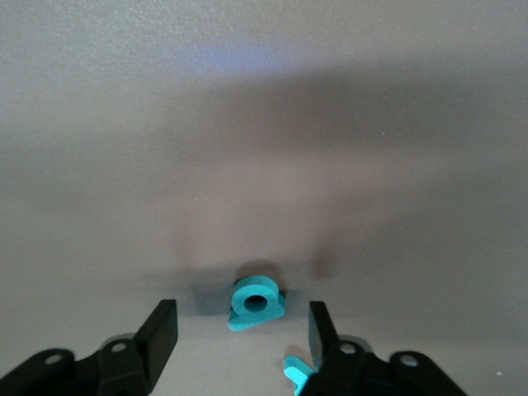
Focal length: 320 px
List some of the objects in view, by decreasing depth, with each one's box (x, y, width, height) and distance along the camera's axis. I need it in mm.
1. teal plastic part: [284, 356, 31, 40]; 178 mm
2. teal plastic part: [228, 276, 57, 55]; 164 mm

